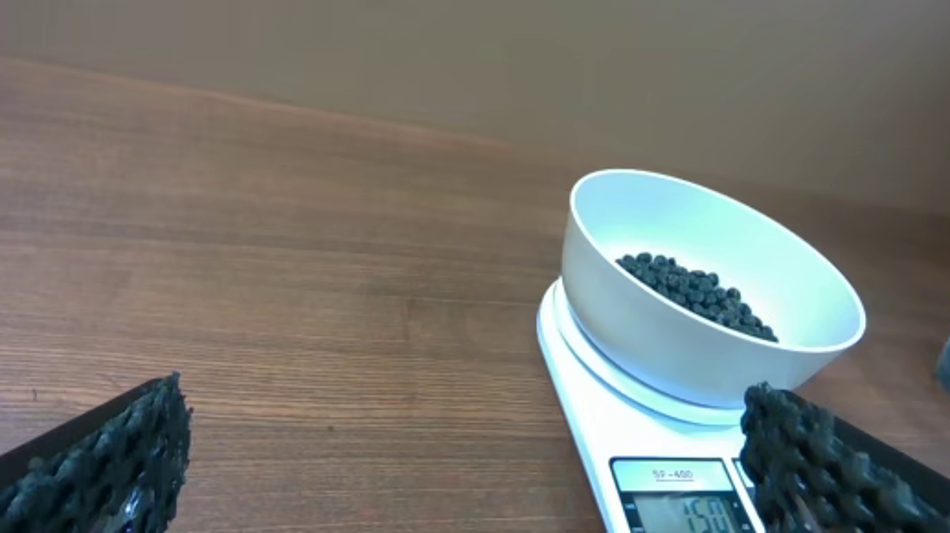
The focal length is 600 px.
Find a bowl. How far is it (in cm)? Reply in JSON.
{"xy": [644, 212], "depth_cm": 40.6}
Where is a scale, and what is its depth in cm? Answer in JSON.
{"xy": [658, 443], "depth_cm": 30.4}
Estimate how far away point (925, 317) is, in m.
0.56
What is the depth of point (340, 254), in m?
0.41
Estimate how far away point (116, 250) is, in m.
0.35
